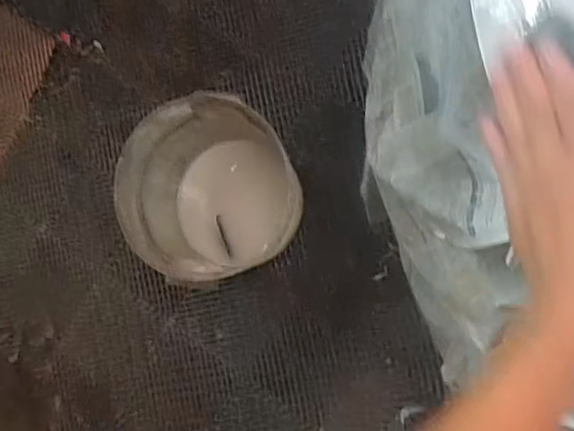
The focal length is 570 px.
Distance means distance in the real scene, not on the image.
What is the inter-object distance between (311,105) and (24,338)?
0.83 metres

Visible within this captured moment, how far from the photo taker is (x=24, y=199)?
51.13 inches

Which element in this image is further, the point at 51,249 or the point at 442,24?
the point at 51,249

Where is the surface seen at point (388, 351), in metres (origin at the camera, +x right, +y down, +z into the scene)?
(0.202, 0.273, 1.148)

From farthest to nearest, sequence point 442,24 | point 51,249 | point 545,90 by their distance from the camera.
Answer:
point 51,249
point 442,24
point 545,90

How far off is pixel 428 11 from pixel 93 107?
0.87 meters

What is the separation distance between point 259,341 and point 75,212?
519 millimetres

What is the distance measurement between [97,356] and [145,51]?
68.8 centimetres

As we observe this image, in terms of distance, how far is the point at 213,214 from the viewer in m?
1.18

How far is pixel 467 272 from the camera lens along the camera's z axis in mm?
645

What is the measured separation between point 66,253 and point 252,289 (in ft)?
1.49

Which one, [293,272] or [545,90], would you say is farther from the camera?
[293,272]

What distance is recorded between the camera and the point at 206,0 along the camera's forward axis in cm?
122.5

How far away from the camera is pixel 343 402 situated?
1.15 m

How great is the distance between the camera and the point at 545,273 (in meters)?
0.35

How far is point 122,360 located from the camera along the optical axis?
1247mm

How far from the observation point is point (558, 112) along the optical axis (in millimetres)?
367

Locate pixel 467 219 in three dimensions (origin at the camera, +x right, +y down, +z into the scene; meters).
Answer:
(0.170, 0.004, 0.550)

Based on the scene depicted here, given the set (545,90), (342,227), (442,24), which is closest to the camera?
(545,90)

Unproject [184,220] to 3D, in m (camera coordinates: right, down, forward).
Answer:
(-0.211, 0.010, 1.158)

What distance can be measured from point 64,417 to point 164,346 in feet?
0.95

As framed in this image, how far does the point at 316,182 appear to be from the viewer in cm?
116.3

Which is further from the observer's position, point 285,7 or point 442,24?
point 285,7
